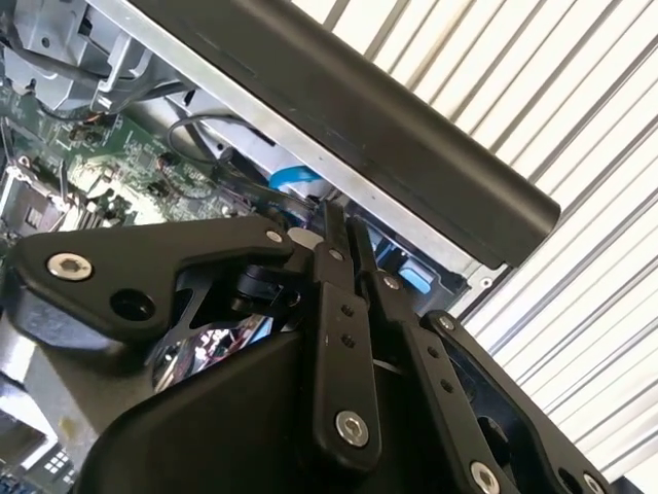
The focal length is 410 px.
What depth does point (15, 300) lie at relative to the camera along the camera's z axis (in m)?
0.064

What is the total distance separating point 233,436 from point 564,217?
334 millimetres

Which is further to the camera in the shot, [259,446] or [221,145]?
[221,145]

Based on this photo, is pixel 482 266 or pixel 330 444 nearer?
pixel 330 444

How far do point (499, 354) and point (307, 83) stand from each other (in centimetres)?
31.2

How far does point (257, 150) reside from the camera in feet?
0.823

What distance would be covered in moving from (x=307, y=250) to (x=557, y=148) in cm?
26.4

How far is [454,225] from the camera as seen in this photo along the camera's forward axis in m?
0.171

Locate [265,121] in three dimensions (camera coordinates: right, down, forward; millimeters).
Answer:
(-26, -53, 174)

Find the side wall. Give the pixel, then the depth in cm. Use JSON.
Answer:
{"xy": [411, 135], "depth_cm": 16.3}

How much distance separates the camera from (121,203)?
1.218 ft

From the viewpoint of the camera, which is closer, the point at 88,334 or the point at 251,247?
the point at 88,334

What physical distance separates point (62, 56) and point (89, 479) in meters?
0.288

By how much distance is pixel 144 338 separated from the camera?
0.217 feet

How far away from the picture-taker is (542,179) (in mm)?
316

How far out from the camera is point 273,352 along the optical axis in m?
0.083

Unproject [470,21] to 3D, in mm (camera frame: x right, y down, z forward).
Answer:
(102, -159, 287)

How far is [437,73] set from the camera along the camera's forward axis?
0.303 m
